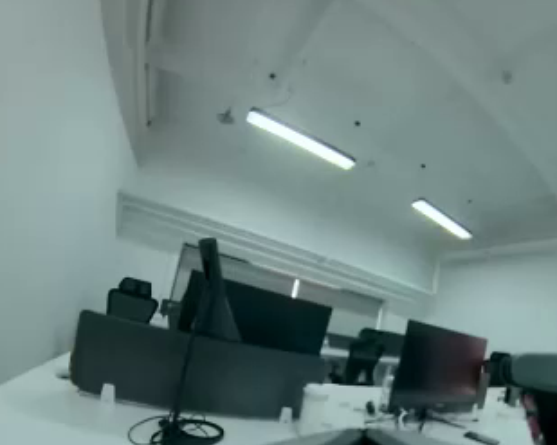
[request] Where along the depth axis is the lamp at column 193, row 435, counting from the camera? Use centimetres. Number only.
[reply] 59.3
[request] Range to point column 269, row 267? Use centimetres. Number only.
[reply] 403.7
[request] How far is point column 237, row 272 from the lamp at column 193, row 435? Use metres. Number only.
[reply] 3.358
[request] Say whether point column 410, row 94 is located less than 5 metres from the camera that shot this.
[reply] yes
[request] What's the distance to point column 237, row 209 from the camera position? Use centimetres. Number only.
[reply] 390.1
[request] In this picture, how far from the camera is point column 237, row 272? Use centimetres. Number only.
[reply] 393.0
